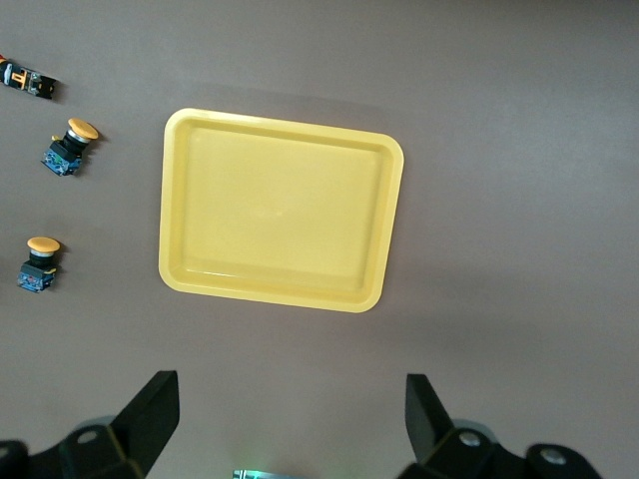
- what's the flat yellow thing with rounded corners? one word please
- tray
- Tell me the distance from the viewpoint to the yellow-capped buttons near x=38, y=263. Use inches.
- 22.2 inches
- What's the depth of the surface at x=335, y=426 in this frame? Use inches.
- 25.8 inches
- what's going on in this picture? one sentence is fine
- a robot's black gripper is over a grey surface with an empty yellow tray in the middle and a few small button-like parts off to the left.
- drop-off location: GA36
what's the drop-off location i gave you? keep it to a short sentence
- the drop-off location is GA36.
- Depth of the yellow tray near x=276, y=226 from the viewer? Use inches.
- 23.1 inches
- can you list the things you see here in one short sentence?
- a yellow tray, small blue and black parts with orange-yellow caps, and black gripper fingers on a grey surface.
